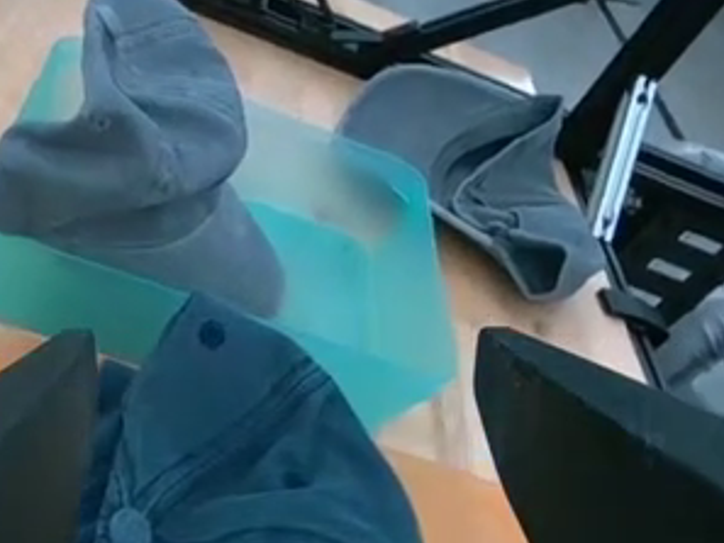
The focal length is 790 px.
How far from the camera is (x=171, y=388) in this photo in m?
0.271

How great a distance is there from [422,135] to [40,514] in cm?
60.7

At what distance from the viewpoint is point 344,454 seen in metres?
0.285

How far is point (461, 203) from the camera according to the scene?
636 millimetres

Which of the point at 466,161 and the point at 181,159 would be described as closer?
the point at 181,159

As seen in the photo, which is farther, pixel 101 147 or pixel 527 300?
pixel 527 300

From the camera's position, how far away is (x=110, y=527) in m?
0.244

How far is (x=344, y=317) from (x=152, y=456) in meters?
0.252

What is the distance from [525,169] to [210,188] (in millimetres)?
410

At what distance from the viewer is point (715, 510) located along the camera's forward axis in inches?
2.80

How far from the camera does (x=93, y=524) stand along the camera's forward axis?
0.826 feet

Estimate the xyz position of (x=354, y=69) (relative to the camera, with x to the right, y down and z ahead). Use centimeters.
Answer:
(-0.8, -18.9, 73.8)

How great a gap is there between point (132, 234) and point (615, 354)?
0.423 m

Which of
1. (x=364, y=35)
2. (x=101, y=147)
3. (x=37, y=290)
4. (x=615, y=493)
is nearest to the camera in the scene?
(x=615, y=493)

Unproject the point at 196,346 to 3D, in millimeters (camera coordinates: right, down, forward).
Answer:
(-59, 27, 277)

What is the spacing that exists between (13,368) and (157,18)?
29.1cm

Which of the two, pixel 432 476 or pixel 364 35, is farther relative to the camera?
pixel 364 35

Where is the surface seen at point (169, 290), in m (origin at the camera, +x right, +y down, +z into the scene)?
(-0.081, 0.008, 0.327)

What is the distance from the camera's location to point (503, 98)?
0.684 m

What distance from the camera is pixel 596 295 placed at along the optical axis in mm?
672

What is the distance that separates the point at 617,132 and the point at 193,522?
61.6cm

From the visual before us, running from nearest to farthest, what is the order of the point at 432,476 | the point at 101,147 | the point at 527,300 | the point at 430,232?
the point at 101,147 → the point at 432,476 → the point at 430,232 → the point at 527,300

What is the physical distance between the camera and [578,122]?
803mm
